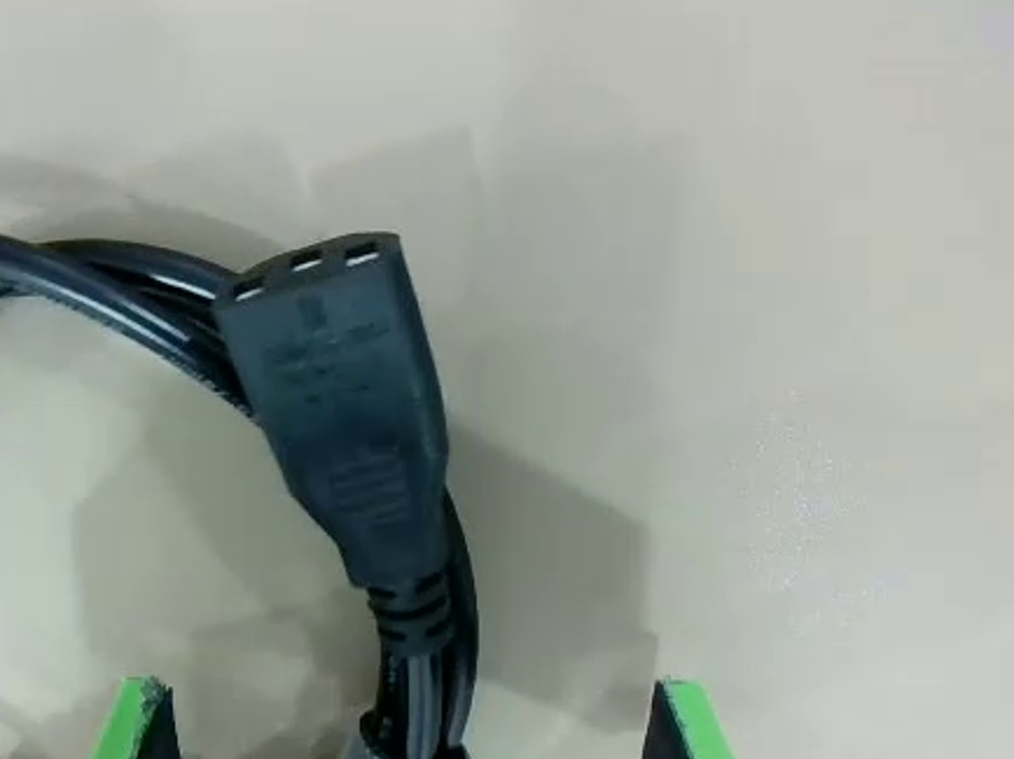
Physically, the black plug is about 5cm in length.
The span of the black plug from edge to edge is 2cm.
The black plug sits 9cm from the camera.
